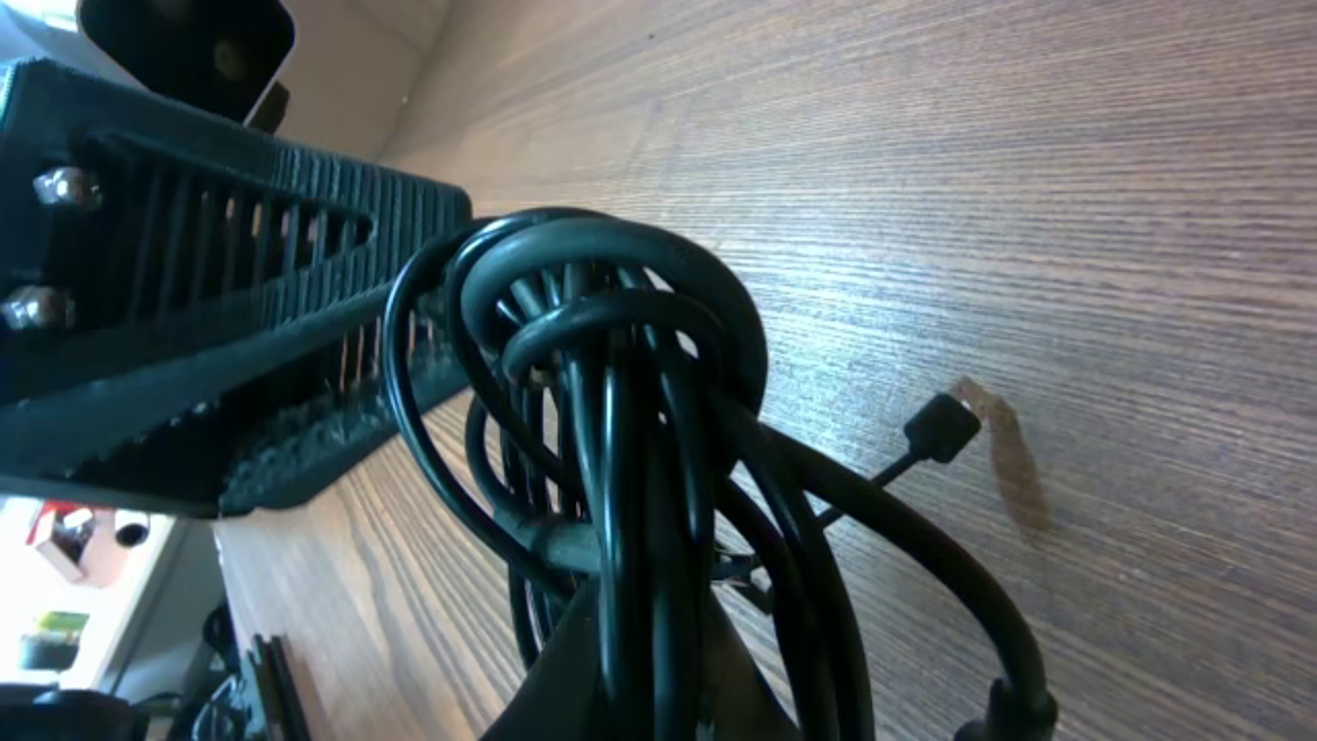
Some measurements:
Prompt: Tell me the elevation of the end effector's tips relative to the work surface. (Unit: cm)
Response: 12.0

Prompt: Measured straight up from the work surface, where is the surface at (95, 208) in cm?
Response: 19.7

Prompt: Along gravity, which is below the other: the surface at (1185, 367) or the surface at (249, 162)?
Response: surface at (1185, 367)

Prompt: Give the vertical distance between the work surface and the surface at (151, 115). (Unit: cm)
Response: 19.6

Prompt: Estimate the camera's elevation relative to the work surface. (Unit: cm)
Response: 19.0

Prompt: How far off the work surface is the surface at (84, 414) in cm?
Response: 18.7

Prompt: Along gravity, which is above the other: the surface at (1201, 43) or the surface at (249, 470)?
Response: surface at (249, 470)

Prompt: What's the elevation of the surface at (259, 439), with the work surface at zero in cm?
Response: 15.7

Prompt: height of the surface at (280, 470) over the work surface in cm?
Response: 15.2

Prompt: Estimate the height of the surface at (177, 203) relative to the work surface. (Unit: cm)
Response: 18.8

